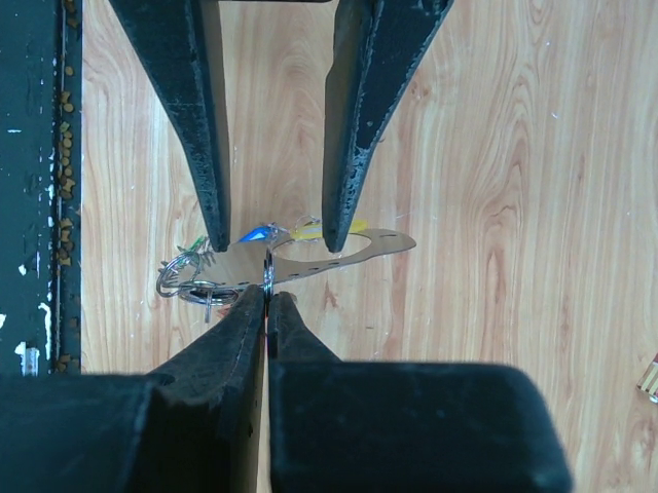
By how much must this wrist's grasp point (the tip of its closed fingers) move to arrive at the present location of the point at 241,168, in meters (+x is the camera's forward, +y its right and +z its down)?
(0.205, -0.051, -0.080)

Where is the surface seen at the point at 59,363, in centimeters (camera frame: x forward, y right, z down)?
(33.8, -22.0, 9.5)

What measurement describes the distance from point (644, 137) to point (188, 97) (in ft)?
1.62

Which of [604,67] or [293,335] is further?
[604,67]

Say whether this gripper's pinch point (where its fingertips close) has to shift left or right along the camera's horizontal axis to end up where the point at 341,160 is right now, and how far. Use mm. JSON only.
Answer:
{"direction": "right", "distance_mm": 24}

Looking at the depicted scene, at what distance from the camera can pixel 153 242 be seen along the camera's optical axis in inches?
13.39

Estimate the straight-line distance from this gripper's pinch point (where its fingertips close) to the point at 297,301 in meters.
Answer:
0.23

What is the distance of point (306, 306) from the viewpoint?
37.9 cm

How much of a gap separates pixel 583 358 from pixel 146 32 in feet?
1.63

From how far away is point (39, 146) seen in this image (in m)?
0.31

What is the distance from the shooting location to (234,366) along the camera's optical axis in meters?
0.08

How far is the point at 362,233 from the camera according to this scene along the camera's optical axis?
386 millimetres

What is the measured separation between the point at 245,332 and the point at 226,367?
0.02m

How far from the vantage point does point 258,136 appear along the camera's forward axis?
355 mm

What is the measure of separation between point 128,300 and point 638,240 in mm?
484

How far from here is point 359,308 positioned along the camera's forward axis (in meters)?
0.39

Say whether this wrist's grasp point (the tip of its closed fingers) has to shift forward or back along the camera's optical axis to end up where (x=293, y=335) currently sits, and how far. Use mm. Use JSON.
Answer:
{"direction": "back", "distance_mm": 48}

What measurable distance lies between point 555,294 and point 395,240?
0.570 ft

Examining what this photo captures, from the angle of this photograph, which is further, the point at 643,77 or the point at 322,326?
the point at 643,77

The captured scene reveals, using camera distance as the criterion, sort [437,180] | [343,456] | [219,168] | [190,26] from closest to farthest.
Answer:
[343,456] → [190,26] → [219,168] → [437,180]

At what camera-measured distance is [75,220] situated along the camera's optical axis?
12.85 inches

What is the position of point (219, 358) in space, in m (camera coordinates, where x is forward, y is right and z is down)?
(0.085, -0.022, 0.022)

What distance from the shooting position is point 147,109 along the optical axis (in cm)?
33.0

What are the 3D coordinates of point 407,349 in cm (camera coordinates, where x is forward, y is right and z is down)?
(40.8, 7.0, 9.3)

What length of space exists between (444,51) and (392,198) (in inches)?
5.31

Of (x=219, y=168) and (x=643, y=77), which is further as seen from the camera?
(x=643, y=77)

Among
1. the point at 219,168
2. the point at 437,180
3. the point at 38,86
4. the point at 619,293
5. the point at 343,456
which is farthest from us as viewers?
the point at 619,293
